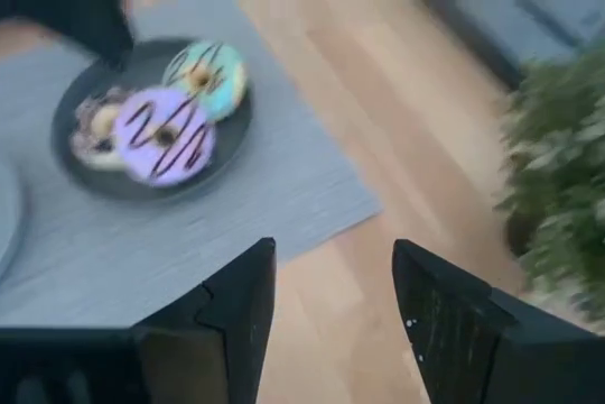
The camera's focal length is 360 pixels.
Ignoring left-right and up-down, how far ahead of the fingers along the gripper's axis is the potted plant located at 584,128?
A) 10.3 centimeters
B) 6.4 centimeters
-> B
In camera terms, does the TCP go up or down to point at the potted plant located at 584,128?
A) up
B) down
-> A
Left or right: where is the potted plant located at 584,128 relative to the jaws?
A) left
B) right
-> B
